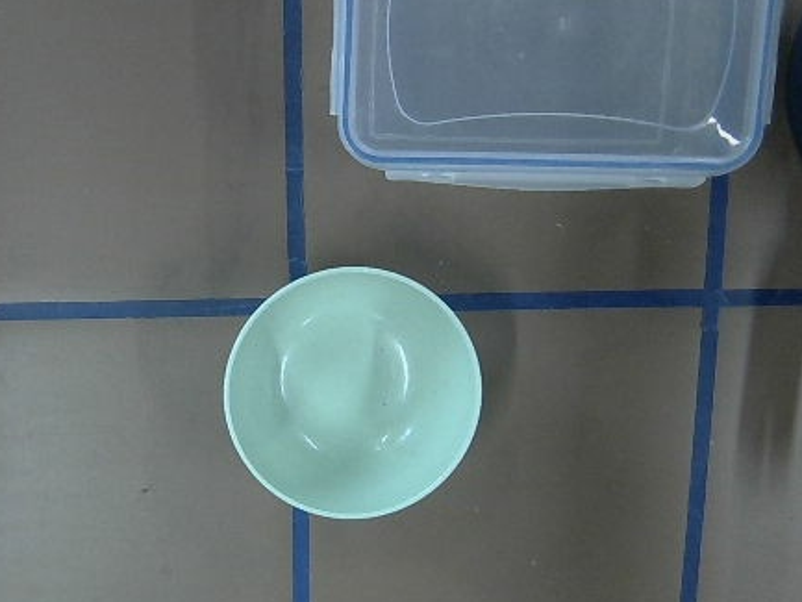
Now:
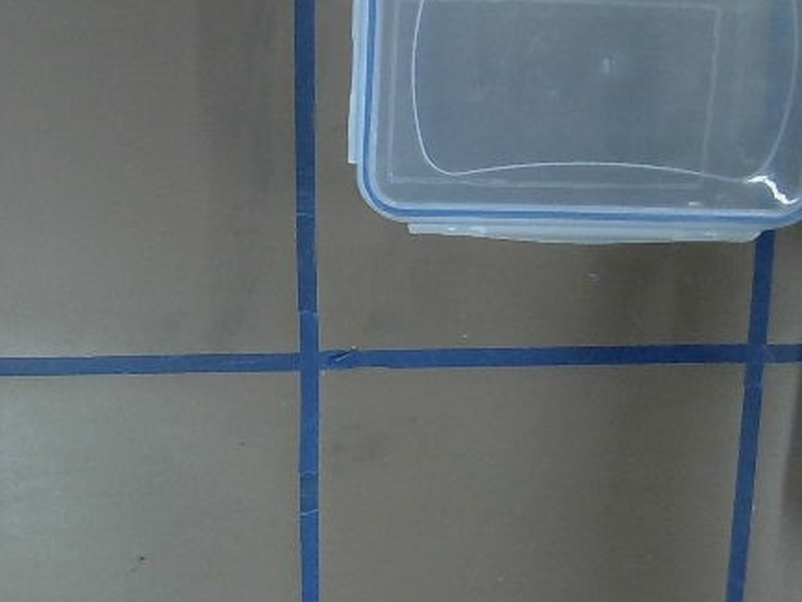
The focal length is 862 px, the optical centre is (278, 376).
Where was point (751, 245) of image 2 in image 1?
[706, 196]
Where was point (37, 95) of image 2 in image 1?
[47, 59]
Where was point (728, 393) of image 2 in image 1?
[687, 335]
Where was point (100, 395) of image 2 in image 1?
[105, 338]
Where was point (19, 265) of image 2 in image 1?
[30, 217]
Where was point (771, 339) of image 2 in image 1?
[726, 285]
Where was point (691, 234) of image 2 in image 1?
[644, 180]
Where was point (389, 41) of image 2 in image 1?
[367, 4]
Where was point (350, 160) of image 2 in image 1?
[332, 112]
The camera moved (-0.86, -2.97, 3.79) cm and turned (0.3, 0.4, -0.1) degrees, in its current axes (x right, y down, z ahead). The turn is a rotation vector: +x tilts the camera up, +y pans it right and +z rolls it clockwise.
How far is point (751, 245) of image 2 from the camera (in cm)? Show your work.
Match in image 1: (706, 196)
Lens distortion: small
Without the rotation = (706, 196) rotated by (-0.3, -0.4, 0.1) degrees = (698, 202)
Disparity in x = 698 - 751 = -53 px
Pixels from centre = 698 - 278 = 420 px
Depth = (focal length · move right - pixels from centre · move ahead) / disparity = (862 · (-0.86) - 420 · 3.79) / (-53) = (-741.32 - 1591.8) / (-53) = -2333.12 / (-53) = 44.0 cm
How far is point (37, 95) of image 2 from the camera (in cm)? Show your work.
Match in image 1: (47, 59)
Lens distortion: small
Without the rotation = (47, 59) rotated by (-0.3, -0.4, 0.1) degrees = (42, 63)
Disparity in y = 63 - 95 = -32 px
Pixels from centre = 63 - 376 = -313 px
Depth = (focal length · move down - pixels from centre · move ahead) / disparity = (862 · (-2.97) - (-313) · 3.79) / (-32) = (-2560.14 - (-1186.27)) / (-32) = -1373.87 / (-32) = 42.9 cm
